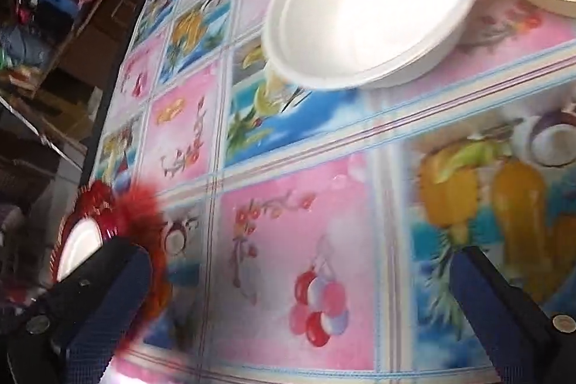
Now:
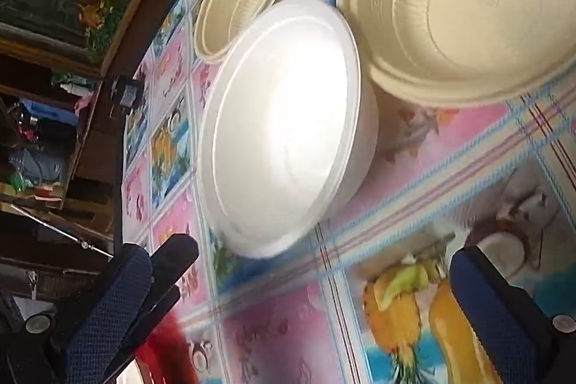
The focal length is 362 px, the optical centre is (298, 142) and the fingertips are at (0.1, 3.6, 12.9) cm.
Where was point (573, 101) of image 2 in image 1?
out of view
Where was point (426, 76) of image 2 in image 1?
out of view
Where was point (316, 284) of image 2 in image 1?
[362, 154]
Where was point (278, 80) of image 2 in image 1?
out of view
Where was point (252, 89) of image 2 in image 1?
out of view
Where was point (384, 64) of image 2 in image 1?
out of view
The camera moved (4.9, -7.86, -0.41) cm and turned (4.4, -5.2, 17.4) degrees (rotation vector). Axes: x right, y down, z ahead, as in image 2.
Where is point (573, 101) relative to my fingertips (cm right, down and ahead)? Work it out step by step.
Match in image 1: out of view, so can't triangulate
Depth by eye ≈ 12.2 cm
Right of the camera ≈ 11.8 cm
Down from the camera ≈ -1.7 cm
Offset = (right, down, depth) - fingertips = (11.8, -1.7, 12.2) - (0.1, 3.6, 12.9) = (11.7, -5.3, -0.7) cm
Would closing now pinch that exact spot? no
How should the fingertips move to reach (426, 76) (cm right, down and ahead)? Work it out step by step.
Match in image 1: out of view, so can't triangulate
Depth by eye ≈ 16.1 cm
Right of the camera ≈ 6.0 cm
Down from the camera ≈ -3.1 cm
Offset = (right, down, depth) - fingertips = (6.0, -3.1, 16.1) - (0.1, 3.6, 12.9) = (5.9, -6.7, 3.2) cm
Would closing now pinch that exact spot? no
